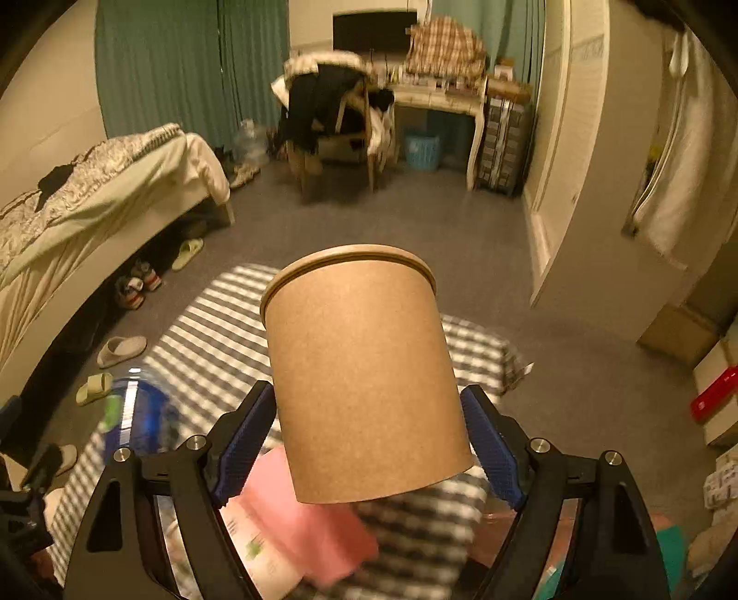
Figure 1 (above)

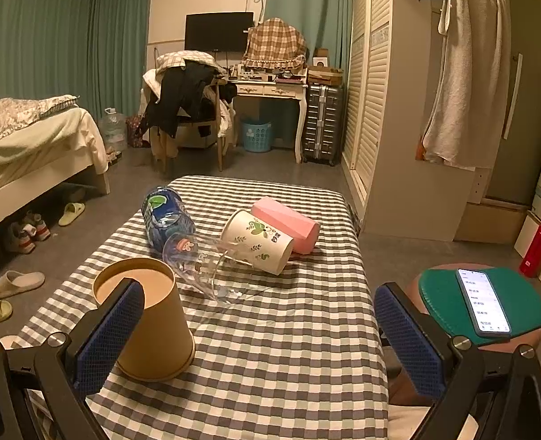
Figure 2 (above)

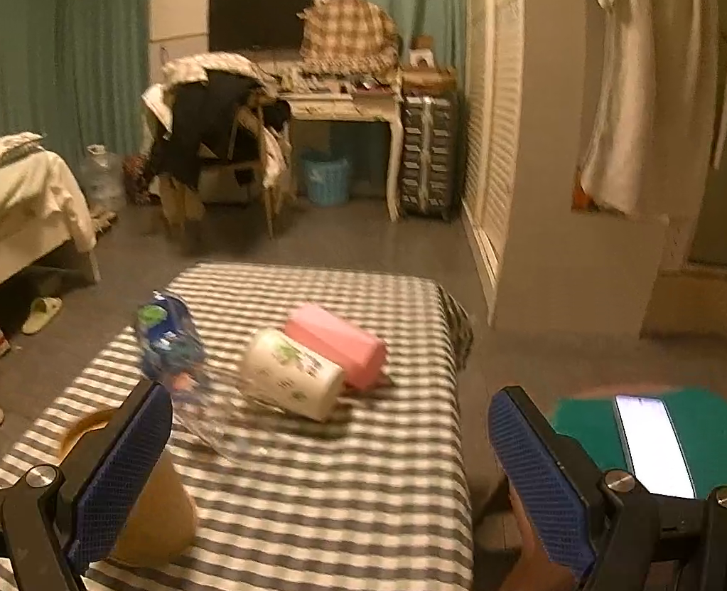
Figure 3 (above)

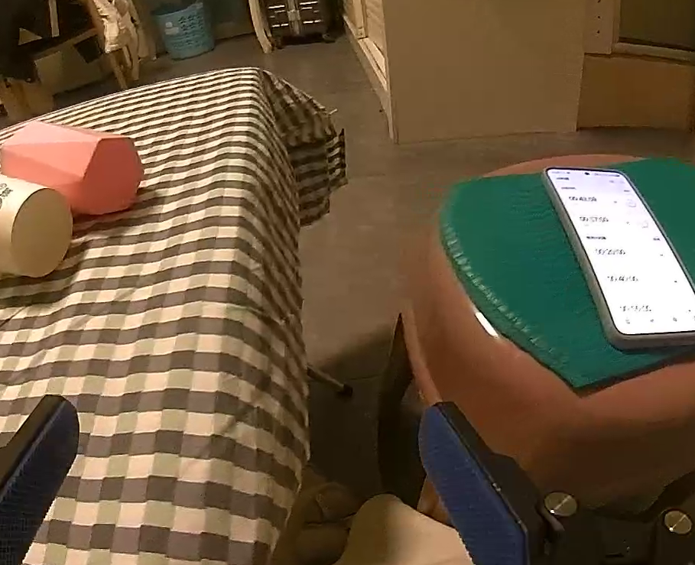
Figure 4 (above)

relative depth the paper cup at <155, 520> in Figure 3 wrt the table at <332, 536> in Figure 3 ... -0.05 m
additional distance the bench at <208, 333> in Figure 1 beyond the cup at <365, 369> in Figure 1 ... 0.22 m
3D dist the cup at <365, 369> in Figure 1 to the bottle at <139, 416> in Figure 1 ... 0.22 m
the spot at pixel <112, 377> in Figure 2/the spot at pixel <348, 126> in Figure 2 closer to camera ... the spot at pixel <112, 377> in Figure 2
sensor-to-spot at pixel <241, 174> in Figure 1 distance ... 1.94 m
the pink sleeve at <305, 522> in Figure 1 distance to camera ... 0.13 m
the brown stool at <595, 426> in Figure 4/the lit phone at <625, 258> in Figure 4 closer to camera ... the brown stool
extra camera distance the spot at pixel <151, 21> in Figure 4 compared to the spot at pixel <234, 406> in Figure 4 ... 1.98 m
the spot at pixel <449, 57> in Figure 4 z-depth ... 1.12 m
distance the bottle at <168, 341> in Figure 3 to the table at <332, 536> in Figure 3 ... 0.23 m
